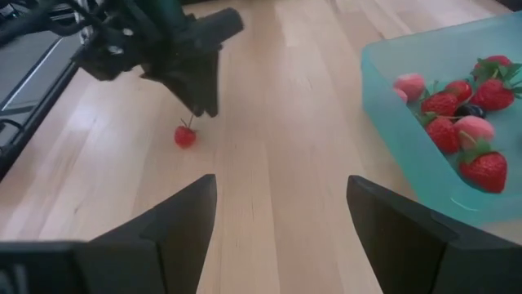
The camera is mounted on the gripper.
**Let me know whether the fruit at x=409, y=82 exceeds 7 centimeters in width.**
no

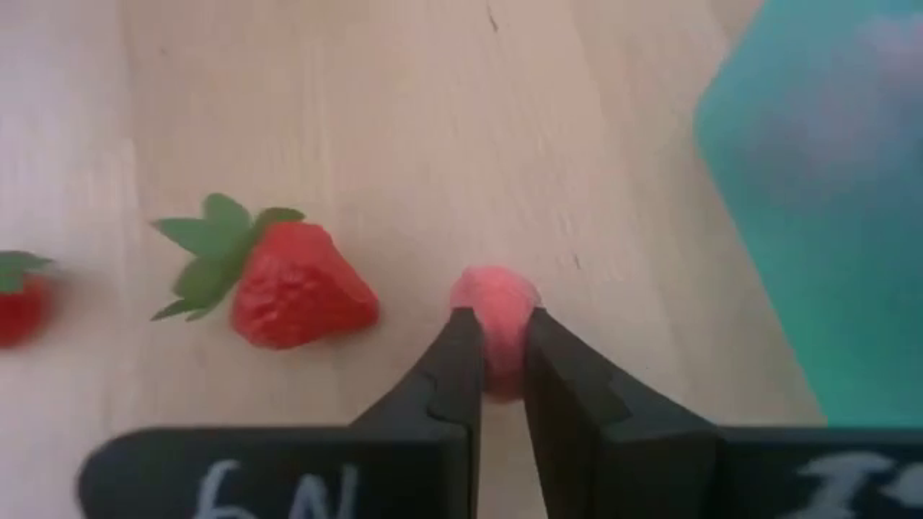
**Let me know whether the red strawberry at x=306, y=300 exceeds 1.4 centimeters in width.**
yes

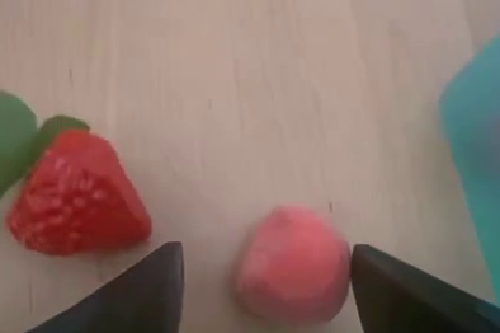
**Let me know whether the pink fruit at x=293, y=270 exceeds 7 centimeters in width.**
no

